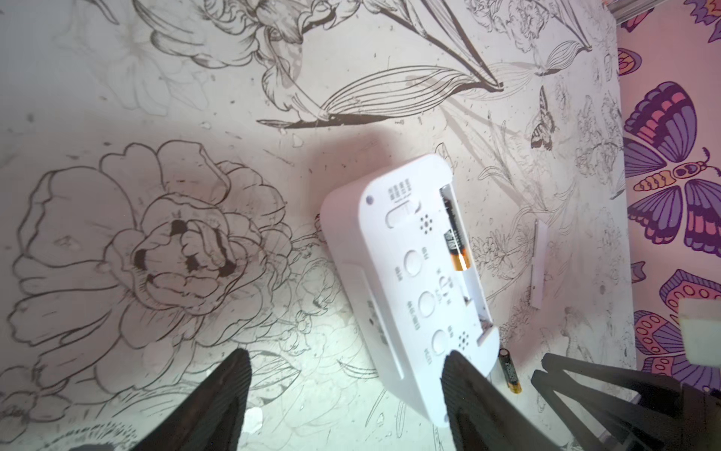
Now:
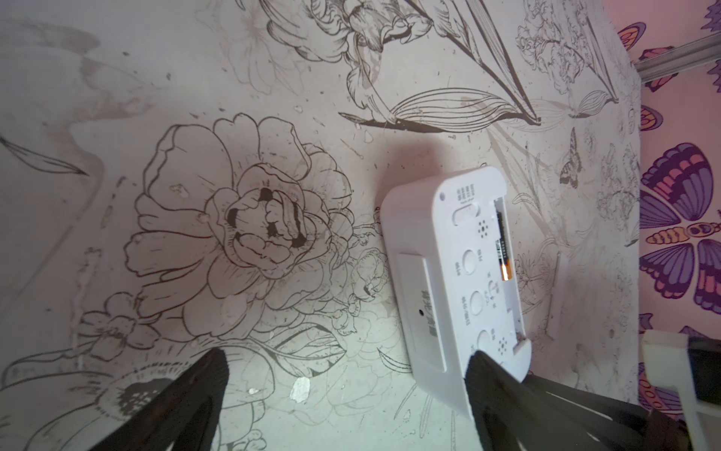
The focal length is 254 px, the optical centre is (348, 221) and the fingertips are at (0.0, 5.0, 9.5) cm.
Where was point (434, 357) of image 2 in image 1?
[391, 365]
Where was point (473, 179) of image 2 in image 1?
[408, 173]
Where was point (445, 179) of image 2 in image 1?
[372, 180]
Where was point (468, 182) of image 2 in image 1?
[402, 177]
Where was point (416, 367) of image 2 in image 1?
[380, 372]
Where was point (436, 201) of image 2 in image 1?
[363, 207]
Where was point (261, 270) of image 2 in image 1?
[185, 309]
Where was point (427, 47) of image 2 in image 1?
[357, 29]
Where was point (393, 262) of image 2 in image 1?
[340, 270]
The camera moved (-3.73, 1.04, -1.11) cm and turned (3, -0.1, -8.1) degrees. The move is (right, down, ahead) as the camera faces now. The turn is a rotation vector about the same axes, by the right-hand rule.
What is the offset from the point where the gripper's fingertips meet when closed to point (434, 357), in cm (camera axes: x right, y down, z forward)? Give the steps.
In image 1: (391, 365)
Lens distortion: small
With the camera's turn undone = (391, 365) rotated by (-3, 0.1, 8.1) degrees = (371, 388)
Parallax in x = 371 - 434 = -63 px
Pixels from centre = 371 - 348 = 23 px
Depth = (focal length · move right - pixels from centre · move ahead) / parallax = (254 · (-3.73) - 23 · (-1.11)) / (-63) = (-947.42 - (-25.53)) / (-63) = -921.89 / (-63) = 14.6 cm
Right of the camera ≈ 5.0 cm
Down from the camera ≈ 7.4 cm
From the fingertips = (right, down, depth) - fingertips = (5.0, 7.4, 14.6) - (0.0, 5.0, 9.5) = (5.0, 2.4, 5.1) cm
Is that point where the fingertips would close? no
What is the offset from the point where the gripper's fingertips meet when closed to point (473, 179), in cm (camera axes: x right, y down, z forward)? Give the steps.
In image 1: (408, 173)
Lens distortion: small
With the camera's turn undone = (408, 173) rotated by (-3, 0.1, 8.1) degrees = (413, 195)
Parallax in x = 413 - 473 = -60 px
Pixels from centre = 413 - 348 = 65 px
Depth = (focal length · move right - pixels from centre · move ahead) / parallax = (254 · (-3.73) - 65 · (-1.11)) / (-60) = (-947.42 - (-72.15)) / (-60) = -875.27 / (-60) = 14.6 cm
Right of the camera ≈ 7.3 cm
Down from the camera ≈ -2.3 cm
From the fingertips = (right, down, depth) - fingertips = (7.3, -2.3, 14.6) - (0.0, 5.0, 9.5) = (7.3, -7.3, 5.1) cm
Is that point where the fingertips would close? no
